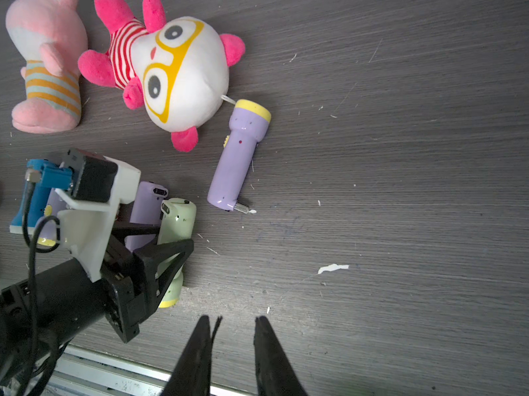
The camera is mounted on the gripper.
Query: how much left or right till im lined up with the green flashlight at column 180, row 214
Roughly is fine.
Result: Left: 7 centimeters.
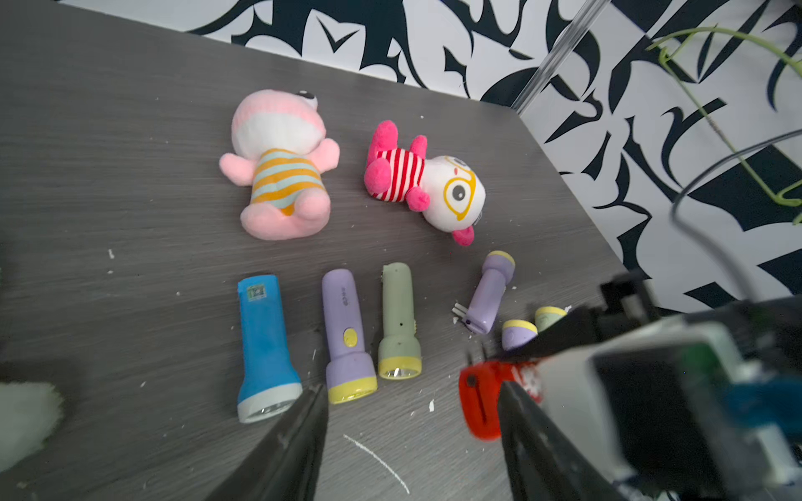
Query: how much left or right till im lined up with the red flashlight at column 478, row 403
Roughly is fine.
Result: Right: 4 centimeters.
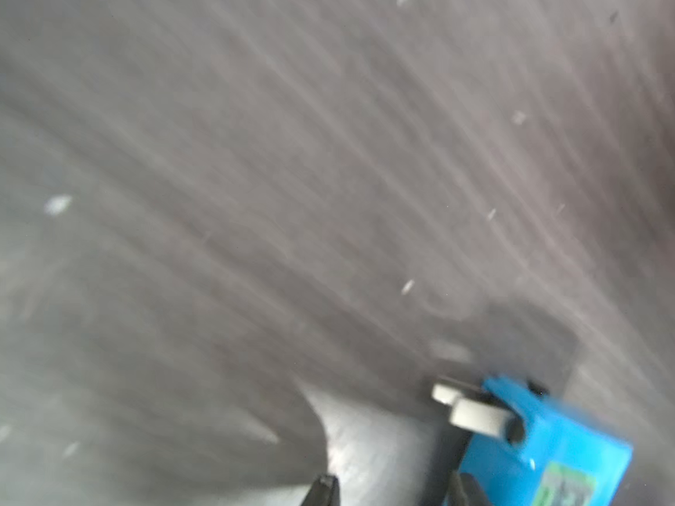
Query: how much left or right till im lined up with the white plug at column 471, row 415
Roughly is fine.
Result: Right: 2 centimeters.
